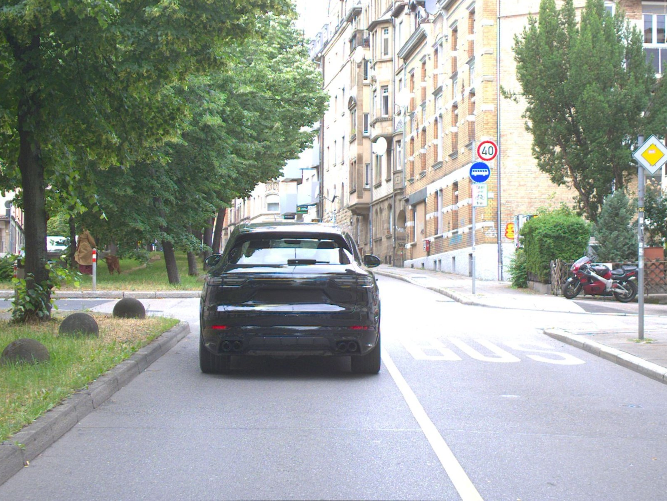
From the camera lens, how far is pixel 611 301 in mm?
37725

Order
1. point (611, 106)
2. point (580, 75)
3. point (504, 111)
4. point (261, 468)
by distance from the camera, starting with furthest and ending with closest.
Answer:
1. point (504, 111)
2. point (580, 75)
3. point (611, 106)
4. point (261, 468)

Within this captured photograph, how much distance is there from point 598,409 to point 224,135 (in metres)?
25.4

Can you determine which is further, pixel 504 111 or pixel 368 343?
pixel 504 111

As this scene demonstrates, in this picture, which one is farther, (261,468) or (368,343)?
(368,343)

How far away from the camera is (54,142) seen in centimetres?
1962

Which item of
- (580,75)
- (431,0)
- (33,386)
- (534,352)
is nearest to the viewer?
(33,386)

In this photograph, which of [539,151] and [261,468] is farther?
[539,151]

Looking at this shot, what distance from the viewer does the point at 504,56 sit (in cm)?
5333

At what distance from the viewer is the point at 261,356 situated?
47.9 feet

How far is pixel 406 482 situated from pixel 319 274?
575 centimetres

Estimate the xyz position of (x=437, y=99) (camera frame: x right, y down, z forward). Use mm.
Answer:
(4965, -7136, 68164)

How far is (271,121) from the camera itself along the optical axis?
142ft

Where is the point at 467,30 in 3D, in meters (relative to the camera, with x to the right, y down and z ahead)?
(5.59, -9.06, 59.32)

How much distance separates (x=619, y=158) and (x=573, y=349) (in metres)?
21.0

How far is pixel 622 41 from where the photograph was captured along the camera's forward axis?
4174 cm

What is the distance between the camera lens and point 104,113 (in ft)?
61.7

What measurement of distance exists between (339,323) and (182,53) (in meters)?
4.74

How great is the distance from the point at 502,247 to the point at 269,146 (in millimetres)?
12730

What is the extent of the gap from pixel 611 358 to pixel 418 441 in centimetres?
929

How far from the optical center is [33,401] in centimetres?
1123

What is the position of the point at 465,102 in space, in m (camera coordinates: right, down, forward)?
(5.55, -6.13, 59.88)

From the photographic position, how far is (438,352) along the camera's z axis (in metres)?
19.6
